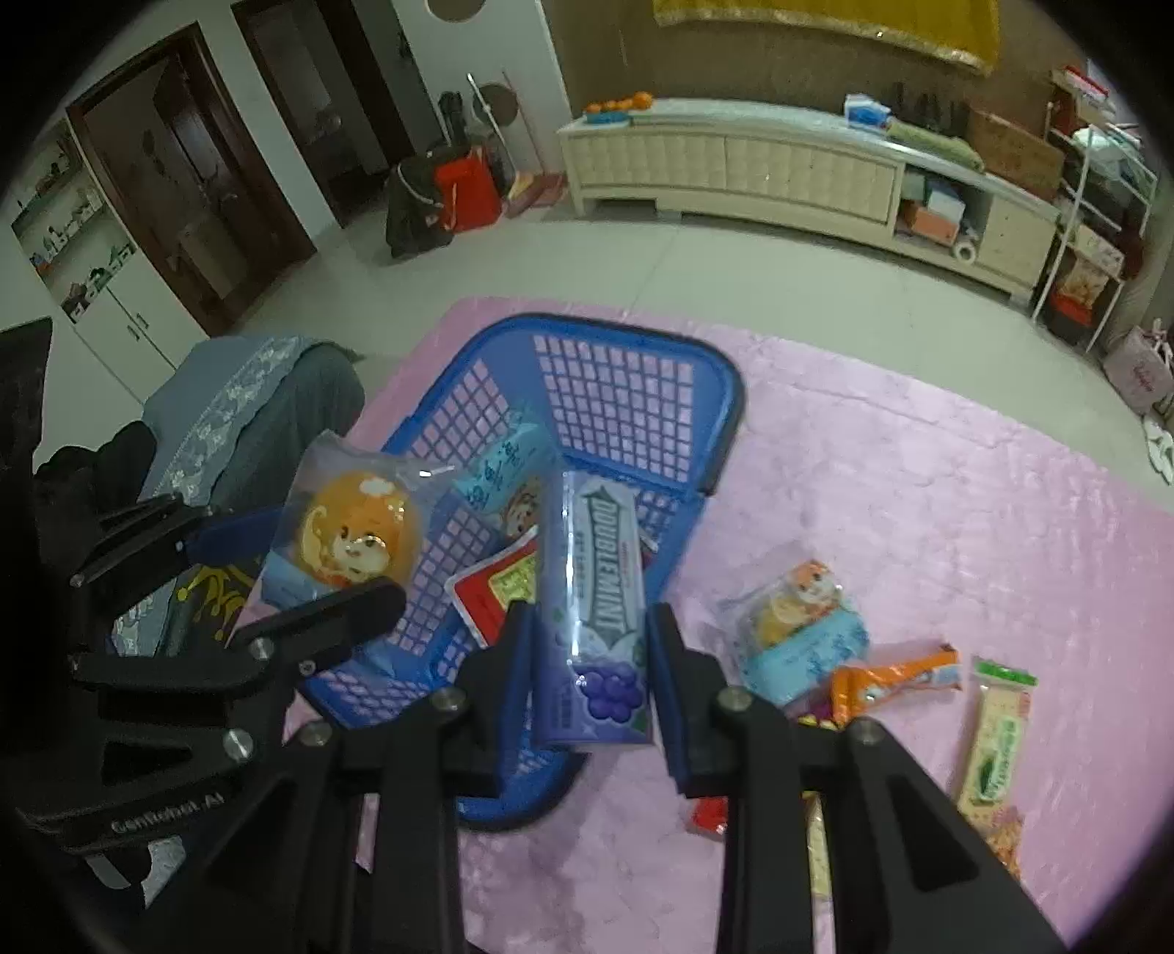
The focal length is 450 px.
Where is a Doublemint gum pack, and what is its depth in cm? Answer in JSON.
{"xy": [588, 657], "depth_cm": 9.8}
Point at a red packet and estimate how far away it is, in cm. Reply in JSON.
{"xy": [483, 591], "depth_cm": 29.5}
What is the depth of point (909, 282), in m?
0.978
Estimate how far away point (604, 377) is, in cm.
27.4
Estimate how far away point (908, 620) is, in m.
0.243
